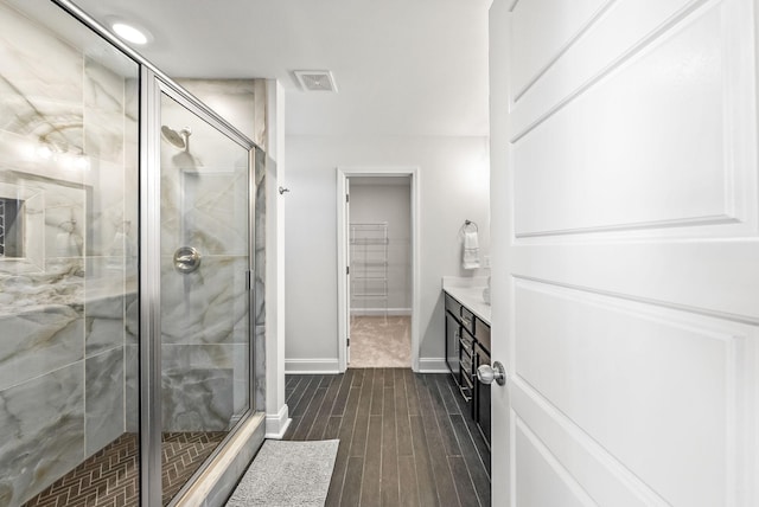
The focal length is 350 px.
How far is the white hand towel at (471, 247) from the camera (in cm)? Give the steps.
Endpoints: (469, 231), (471, 269)
Physical size ≈ 38.1 cm
Size in pixels = √((471 − 469)² + (269 − 231)²) = 38 px
Depth = focal length × physical size / size in pixels = 350 × 38.1 / 38 = 350.9 cm
